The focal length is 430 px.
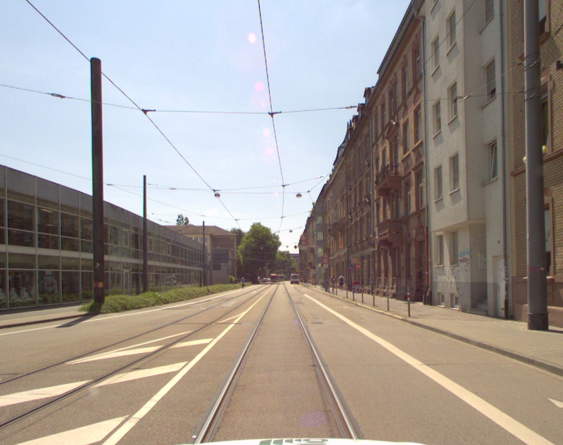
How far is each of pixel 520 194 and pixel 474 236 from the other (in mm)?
3640

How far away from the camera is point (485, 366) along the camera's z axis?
7.08 m

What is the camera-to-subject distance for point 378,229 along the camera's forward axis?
94.5 ft

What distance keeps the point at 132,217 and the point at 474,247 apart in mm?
28259

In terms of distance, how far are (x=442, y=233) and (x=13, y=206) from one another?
2343 cm

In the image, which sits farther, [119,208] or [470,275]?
[119,208]

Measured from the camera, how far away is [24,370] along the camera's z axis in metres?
7.16

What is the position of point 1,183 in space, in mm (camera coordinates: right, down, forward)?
(-13586, -1776, 21384)

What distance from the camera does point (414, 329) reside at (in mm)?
12403

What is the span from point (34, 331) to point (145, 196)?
85.2 ft

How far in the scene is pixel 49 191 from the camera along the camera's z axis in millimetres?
24884

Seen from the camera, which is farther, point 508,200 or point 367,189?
point 367,189

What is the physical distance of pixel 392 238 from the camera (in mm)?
25944

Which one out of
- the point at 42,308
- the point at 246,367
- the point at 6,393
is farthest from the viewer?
the point at 42,308

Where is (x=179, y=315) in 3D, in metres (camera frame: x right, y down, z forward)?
(-4.37, 3.97, 18.05)

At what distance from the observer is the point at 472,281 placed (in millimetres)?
16349

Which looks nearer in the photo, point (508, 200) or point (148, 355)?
point (148, 355)

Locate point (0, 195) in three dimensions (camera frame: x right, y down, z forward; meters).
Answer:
(-14.60, -1.30, 22.80)

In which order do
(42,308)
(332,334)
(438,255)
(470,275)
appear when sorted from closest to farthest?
(332,334), (470,275), (438,255), (42,308)

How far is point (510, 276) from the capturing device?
1356 cm

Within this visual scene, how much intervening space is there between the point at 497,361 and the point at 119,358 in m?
7.10

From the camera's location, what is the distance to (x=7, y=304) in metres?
25.1

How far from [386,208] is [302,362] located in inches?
966
